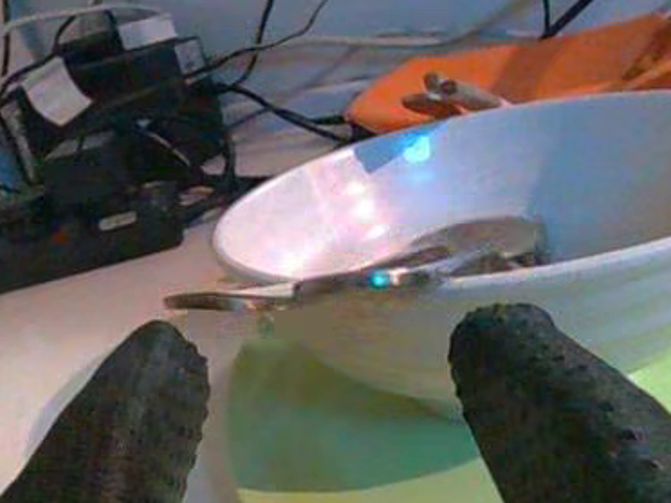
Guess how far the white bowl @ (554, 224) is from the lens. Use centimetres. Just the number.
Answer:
26.0
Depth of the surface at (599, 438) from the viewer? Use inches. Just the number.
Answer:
2.8
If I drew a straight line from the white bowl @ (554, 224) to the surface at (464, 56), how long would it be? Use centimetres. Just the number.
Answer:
26.3
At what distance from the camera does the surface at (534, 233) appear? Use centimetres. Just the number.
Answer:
25.1
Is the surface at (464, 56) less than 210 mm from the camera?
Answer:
Nope.
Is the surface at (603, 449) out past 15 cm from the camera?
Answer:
Nope.
